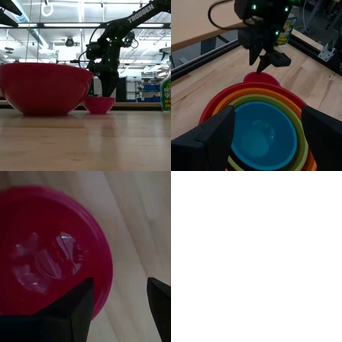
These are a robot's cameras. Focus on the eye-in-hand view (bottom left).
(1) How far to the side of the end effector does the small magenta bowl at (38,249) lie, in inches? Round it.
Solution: 3 left
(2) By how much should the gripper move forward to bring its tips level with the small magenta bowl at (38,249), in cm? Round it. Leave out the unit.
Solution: 5
